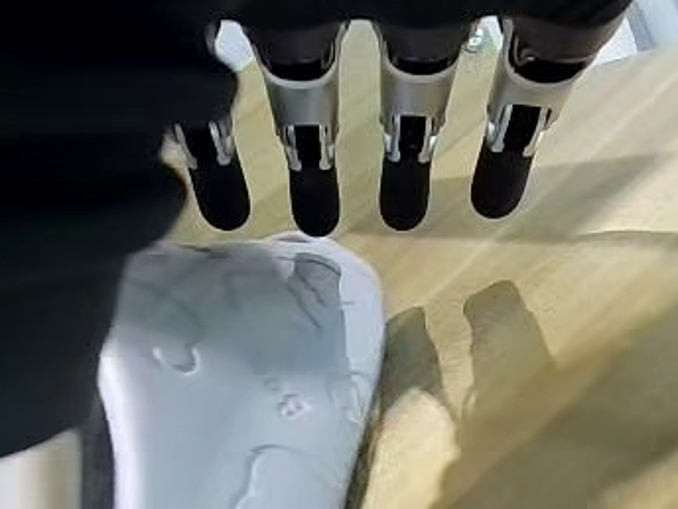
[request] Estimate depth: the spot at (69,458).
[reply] 6.6 cm
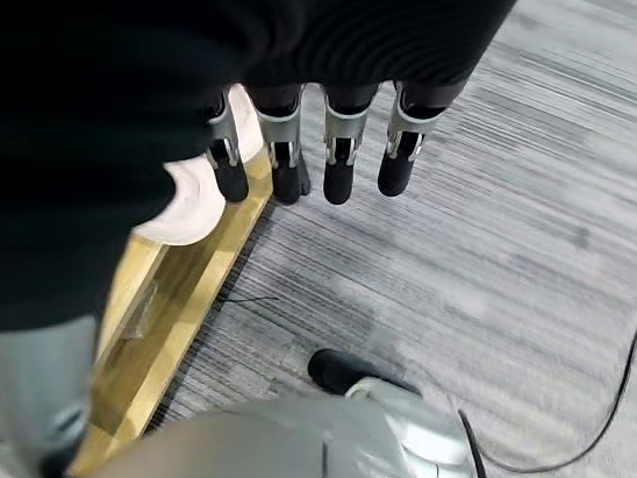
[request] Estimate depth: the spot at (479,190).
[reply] 69.2 cm
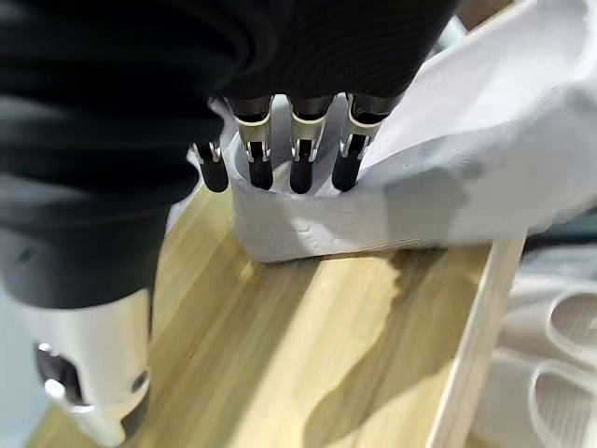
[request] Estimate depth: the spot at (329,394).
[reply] 11.8 cm
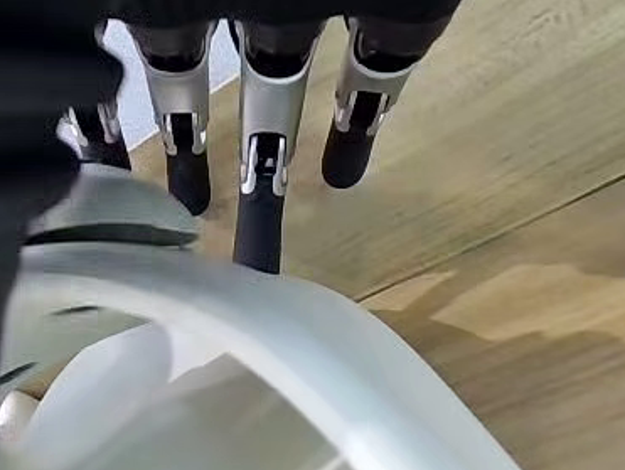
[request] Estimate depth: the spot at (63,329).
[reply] 9.8 cm
